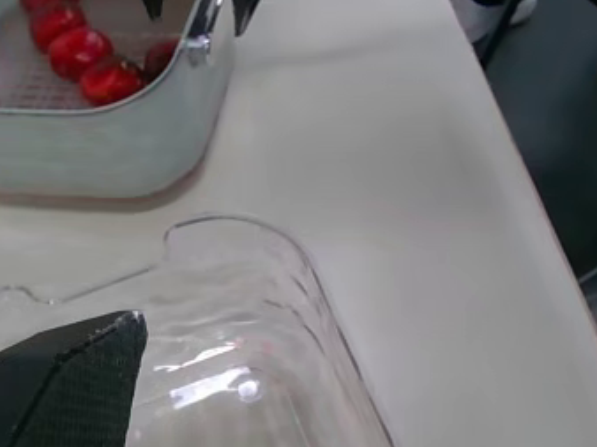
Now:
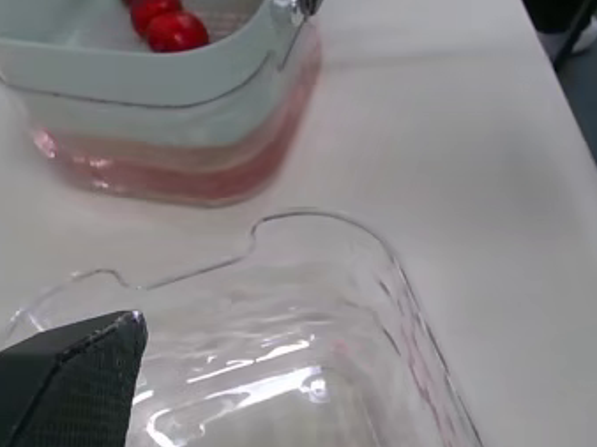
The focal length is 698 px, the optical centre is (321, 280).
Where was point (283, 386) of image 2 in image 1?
[211, 388]
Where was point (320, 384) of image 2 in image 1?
[249, 384]
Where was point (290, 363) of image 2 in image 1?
[217, 365]
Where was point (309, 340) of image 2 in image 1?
[235, 341]
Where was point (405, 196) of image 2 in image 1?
[328, 190]
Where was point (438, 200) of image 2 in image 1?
[361, 192]
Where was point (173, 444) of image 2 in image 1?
out of view
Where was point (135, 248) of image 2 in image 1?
[56, 256]
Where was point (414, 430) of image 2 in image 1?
[341, 426]
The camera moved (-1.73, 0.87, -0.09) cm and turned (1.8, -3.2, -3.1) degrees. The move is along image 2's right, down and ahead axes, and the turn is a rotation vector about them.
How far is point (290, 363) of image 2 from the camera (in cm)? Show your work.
In image 1: (217, 365)
Lens distortion: small
With the camera's turn undone = (217, 365) rotated by (-1.8, 3.2, 3.1) degrees = (251, 382)
Shift in x = 251 − 290 = -39 px
Pixels from centre = 251 − 321 = -70 px
Depth = (focal length × move right − pixels from centre × move ahead) ÷ shift = (698 × (-1.73) − (-70) × (-0.09)) ÷ (-39) = (-1207.54 − 6.3) ÷ (-39) = -1213.84 ÷ (-39) = 31.1 cm
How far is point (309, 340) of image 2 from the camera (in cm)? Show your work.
In image 1: (235, 341)
Lens distortion: small
With the camera's turn undone = (235, 341) rotated by (-1.8, 3.2, 3.1) degrees = (270, 359)
Shift in x = 270 − 309 = -39 px
Pixels from centre = 270 − 321 = -51 px
Depth = (focal length × move right − pixels from centre × move ahead) ÷ shift = (698 × (-1.73) − (-51) × (-0.09)) ÷ (-39) = (-1207.54 − 4.59) ÷ (-39) = -1212.13 ÷ (-39) = 31.1 cm
